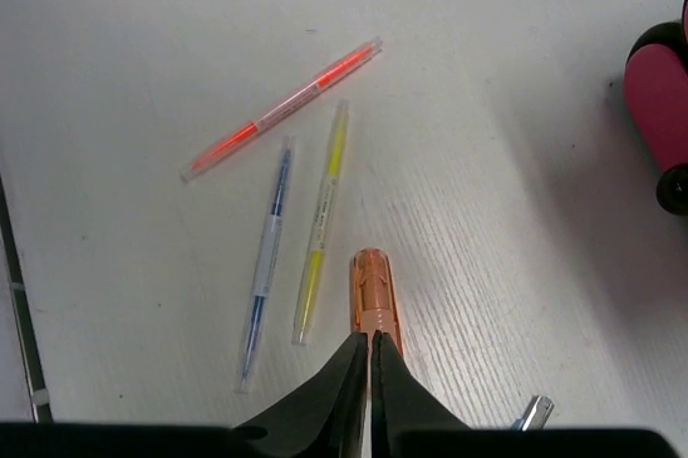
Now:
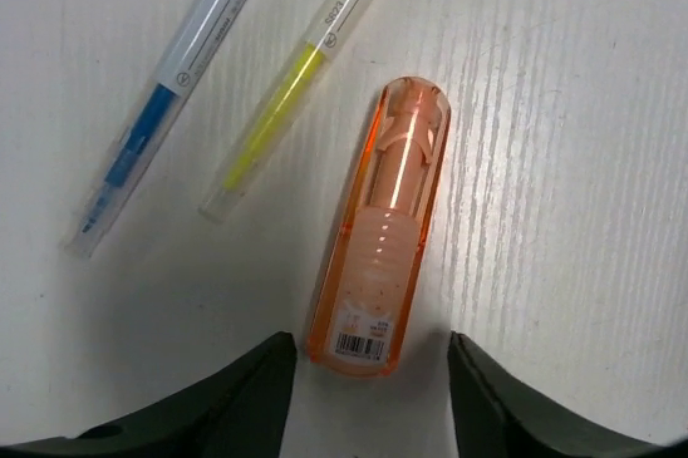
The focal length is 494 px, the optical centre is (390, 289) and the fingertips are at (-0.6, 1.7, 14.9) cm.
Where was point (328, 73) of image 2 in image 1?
[326, 260]
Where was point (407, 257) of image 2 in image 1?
[392, 327]
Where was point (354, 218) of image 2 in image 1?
[359, 318]
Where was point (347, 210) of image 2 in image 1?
[355, 317]
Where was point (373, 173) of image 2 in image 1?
[361, 296]
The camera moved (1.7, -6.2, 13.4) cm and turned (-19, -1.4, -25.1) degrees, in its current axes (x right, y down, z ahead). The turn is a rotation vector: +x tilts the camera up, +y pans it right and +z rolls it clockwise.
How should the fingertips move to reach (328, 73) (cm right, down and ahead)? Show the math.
In image 1: (326, 260)
Lens distortion: small
Corrected for the turn = (326, 260) rotated by (19, 1.4, 25.1) degrees = (390, 67)
Disparity in x = 390 - 328 = 62 px
Pixels from centre = 390 - 390 = 0 px
Depth = (focal length * move right - pixels from centre * move ahead) / disparity = (494 * 1.7 - 0 * 13.4) / 62 = (839.8 - 0) / 62 = 839.8 / 62 = 13.5 cm
Right of the camera = (x - centre x) * depth / focal length = (328 - 390) * 13.5 / 494 = -1.7 cm
Down from the camera = (y - centre y) * depth / focal length = (73 - 289) * 13.5 / 494 = -5.9 cm
Offset = (right, down, depth) - fingertips = (-1.7, -5.9, 13.5) - (-0.6, 1.7, 14.9) = (-1.1, -7.6, -1.4) cm
If I closed now, would that point be between the fingertips? no
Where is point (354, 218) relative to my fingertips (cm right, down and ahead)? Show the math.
In image 1: (359, 318)
Lens distortion: small
Corrected for the turn = (359, 318) rotated by (19, 1.4, 25.1) degrees = (397, 142)
Disparity in y = 142 - 218 = -76 px
Pixels from centre = 142 - 289 = -147 px
Depth = (focal length * move down - pixels from centre * move ahead) / disparity = (494 * (-6.2) - (-147) * 13.4) / (-76) = (-3062.8 - (-1969.8)) / (-76) = -1093 / (-76) = 14.4 cm
Right of the camera = (x - centre x) * depth / focal length = (354 - 390) * 14.4 / 494 = -1.0 cm
Down from the camera = (y - centre y) * depth / focal length = (218 - 289) * 14.4 / 494 = -2.1 cm
Offset = (right, down, depth) - fingertips = (-1.0, -2.1, 14.4) - (-0.6, 1.7, 14.9) = (-0.4, -3.8, -0.5) cm
If I closed now, would that point be between the fingertips? no
